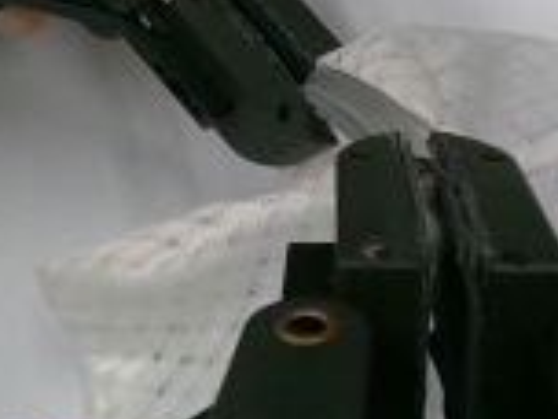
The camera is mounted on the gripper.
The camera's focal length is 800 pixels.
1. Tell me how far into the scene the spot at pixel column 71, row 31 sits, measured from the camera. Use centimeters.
Looks like 24.4 centimeters.
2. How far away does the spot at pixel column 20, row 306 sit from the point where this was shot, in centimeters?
I'd estimate 18.9 centimeters.
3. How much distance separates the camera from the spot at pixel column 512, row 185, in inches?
It's 3.5 inches away.
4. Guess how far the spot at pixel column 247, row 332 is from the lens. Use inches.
About 2.8 inches from the camera.
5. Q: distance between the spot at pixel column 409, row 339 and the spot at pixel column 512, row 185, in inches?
Just about 0.9 inches.
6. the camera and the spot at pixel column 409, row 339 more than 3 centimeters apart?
yes
